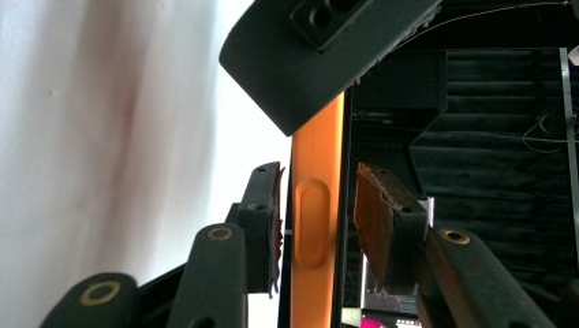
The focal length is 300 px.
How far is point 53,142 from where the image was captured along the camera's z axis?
92 millimetres

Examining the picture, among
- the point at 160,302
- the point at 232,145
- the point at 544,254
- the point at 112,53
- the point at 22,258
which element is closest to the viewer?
the point at 160,302

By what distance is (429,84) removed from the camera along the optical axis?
1.210 metres

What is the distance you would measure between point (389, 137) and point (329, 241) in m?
1.546

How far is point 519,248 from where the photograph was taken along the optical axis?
2294 millimetres

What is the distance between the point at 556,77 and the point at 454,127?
0.840 m

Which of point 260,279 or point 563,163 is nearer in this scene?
point 260,279

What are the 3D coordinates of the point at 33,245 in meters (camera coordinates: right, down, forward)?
(-0.075, 0.024, 0.087)

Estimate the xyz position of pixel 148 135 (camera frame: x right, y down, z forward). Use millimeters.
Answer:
(-65, -13, 137)

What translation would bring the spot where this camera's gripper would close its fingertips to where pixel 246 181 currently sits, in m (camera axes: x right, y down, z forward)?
(-0.049, 0.010, 0.166)

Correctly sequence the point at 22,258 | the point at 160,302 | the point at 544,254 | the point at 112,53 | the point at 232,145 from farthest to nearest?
the point at 544,254 → the point at 232,145 → the point at 112,53 → the point at 22,258 → the point at 160,302

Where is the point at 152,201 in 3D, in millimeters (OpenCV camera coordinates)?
(-66, 18, 142)

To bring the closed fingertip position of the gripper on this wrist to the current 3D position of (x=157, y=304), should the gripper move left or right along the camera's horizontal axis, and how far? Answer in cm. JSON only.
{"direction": "left", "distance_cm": 3.6}

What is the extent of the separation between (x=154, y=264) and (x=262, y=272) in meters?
0.093

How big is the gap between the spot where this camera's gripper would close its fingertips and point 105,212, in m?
0.080

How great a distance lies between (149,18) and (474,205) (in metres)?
2.749

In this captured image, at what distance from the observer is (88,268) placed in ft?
0.347

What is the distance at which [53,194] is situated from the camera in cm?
9.2

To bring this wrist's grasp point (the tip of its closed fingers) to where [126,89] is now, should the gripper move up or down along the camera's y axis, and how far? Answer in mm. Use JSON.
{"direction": "up", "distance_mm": 37}

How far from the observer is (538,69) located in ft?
7.707

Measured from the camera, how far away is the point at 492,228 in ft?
7.611

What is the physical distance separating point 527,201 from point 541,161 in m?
0.326

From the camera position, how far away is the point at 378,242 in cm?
8.4

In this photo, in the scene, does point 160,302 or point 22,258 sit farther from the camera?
point 22,258

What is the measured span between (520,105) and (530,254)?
116.6 centimetres

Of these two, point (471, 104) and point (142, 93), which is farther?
point (471, 104)

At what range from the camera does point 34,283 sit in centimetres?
8.8
